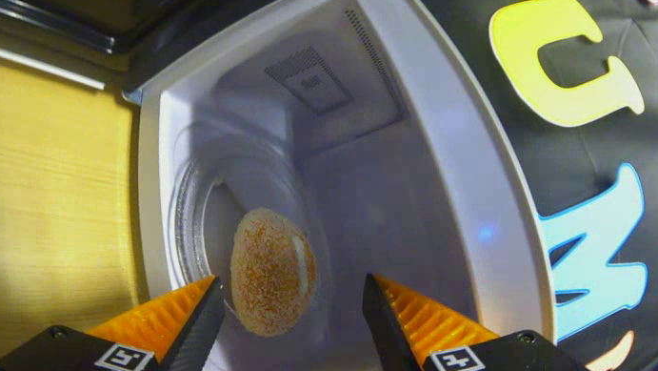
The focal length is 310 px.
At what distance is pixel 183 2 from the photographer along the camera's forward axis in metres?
0.143

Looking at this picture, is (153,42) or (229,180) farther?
(229,180)

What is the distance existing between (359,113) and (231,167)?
17.0 centimetres

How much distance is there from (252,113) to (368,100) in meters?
0.125

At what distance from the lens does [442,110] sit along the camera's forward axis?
0.117 metres

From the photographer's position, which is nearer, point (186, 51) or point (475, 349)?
point (475, 349)

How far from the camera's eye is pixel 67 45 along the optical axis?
124mm

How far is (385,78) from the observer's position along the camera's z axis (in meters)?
0.271

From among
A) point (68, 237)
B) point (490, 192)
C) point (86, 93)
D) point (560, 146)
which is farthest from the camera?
point (560, 146)

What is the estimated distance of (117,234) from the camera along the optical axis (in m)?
0.177

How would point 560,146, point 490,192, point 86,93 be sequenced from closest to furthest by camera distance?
point 490,192 → point 86,93 → point 560,146

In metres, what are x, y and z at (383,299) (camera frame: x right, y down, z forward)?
(0.025, 0.059, 0.129)

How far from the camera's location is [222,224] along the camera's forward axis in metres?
0.215

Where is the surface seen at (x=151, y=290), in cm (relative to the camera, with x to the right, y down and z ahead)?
(-11.2, 8.1, 16.5)

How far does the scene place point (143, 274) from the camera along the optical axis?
185 mm

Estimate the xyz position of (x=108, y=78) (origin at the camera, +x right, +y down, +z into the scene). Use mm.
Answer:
(-167, -89, 174)

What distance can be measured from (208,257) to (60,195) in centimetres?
11.4

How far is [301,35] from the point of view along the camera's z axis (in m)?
0.194

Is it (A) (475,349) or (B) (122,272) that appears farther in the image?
(B) (122,272)

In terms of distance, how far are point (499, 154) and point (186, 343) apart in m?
0.141

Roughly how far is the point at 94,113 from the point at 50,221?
10.5cm

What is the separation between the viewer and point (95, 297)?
0.143m

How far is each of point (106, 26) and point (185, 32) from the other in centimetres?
6.0
